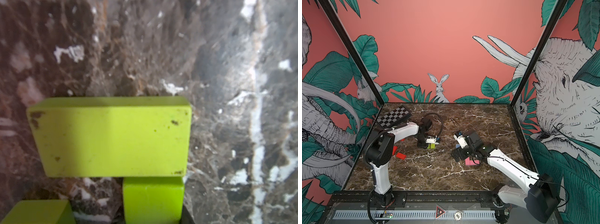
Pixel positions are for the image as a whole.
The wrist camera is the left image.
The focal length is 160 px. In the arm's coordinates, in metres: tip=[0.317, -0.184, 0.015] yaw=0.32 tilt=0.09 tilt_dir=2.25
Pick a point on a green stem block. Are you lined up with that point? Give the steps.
Green stem block: at (153, 220)
Spot straight below the gripper: (152, 213)
Offset right in the picture: about 0.001 m
Offset up in the picture: about 0.011 m (as if seen from straight overhead; perspective puts the point's pixel below the landing spot)
Picture right, in the arm's axes = (cos(yaw), sin(yaw)) = (cos(0.32), sin(0.32)) = (0.949, 0.315)
Picture up, in the arm's axes = (-sin(yaw), cos(yaw)) = (-0.315, 0.949)
Move = offset right * picture right + offset up * picture up = 0.001 * (0.949, 0.315) + 0.011 * (-0.315, 0.949) = (-0.003, 0.011) m
Goal = tip + move = (0.317, -0.184) + (-0.003, 0.011) = (0.314, -0.173) m
Length of the move = sqrt((-0.003)^2 + 0.011^2) = 0.011 m
Lined up (within 0.02 m)? 0.011 < 0.02, so yes
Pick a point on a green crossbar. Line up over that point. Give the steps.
Green crossbar: at (112, 137)
Spot straight below the gripper: (152, 213)
Offset right in the picture: about -0.015 m
Offset up in the picture: about 0.056 m
Picture right, in the arm's axes = (cos(yaw), sin(yaw)) = (cos(0.32), sin(0.32)) = (0.949, 0.315)
Picture up, in the arm's axes = (-sin(yaw), cos(yaw)) = (-0.315, 0.949)
Move = offset right * picture right + offset up * picture up = -0.015 * (0.949, 0.315) + 0.056 * (-0.315, 0.949) = (-0.032, 0.048) m
Goal = tip + move = (0.317, -0.184) + (-0.032, 0.048) = (0.285, -0.136) m
Length of the move = sqrt((-0.032)^2 + 0.048^2) = 0.058 m
Lined up before the move (within 0.02 m)? 0.058 >= 0.02, so no
